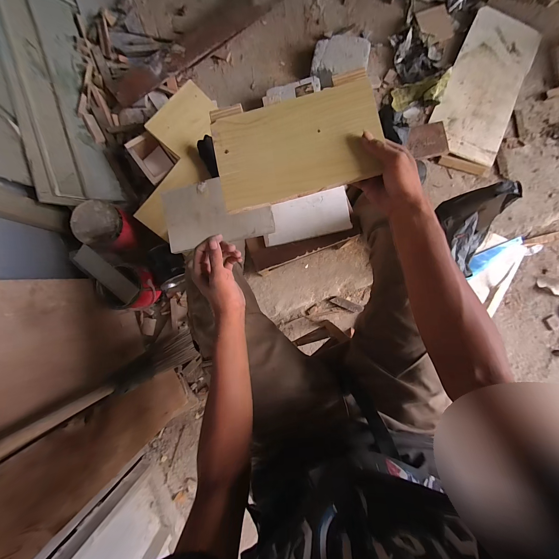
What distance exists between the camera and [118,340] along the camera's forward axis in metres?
0.851

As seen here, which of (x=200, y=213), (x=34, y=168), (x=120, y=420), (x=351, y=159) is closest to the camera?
(x=351, y=159)

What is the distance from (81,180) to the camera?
0.867 meters

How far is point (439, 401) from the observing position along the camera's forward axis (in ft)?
1.292

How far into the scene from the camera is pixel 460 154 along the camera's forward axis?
3.024 feet

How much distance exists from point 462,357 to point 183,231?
570mm

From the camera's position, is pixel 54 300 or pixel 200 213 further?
pixel 54 300

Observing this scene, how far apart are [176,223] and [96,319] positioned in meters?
0.497

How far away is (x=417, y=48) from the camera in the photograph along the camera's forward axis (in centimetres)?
93.3

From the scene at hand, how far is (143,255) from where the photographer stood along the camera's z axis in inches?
36.84

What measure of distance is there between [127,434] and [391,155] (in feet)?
2.956

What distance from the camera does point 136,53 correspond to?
3.221ft

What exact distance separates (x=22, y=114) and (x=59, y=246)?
1.403 feet

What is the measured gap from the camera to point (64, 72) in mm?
924

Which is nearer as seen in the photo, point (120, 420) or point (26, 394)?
point (26, 394)

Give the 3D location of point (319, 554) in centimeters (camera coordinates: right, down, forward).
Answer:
(3.5, 24.1, 21.8)

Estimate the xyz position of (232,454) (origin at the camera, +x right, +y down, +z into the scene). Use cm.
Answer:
(-6.6, 24.5, 34.9)

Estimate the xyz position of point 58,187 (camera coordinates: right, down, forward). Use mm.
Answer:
(-717, -297, 807)

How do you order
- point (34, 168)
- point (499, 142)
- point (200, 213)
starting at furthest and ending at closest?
point (499, 142)
point (34, 168)
point (200, 213)

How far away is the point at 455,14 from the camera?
3.117 ft

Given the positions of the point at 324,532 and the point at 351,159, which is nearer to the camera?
the point at 324,532

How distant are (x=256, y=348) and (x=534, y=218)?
1.121 m

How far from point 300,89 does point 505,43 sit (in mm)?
1134
